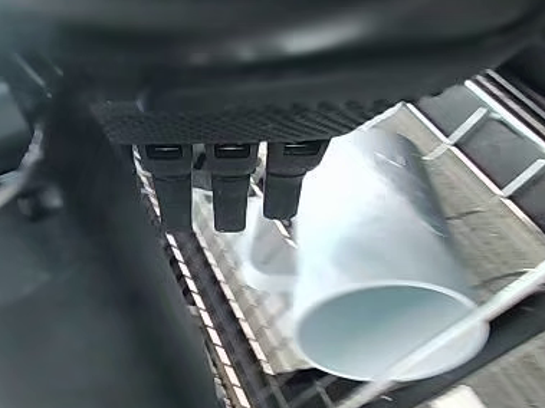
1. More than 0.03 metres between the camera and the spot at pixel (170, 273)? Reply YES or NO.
YES.
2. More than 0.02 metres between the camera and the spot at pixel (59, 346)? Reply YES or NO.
YES.
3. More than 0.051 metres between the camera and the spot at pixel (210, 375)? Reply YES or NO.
YES.
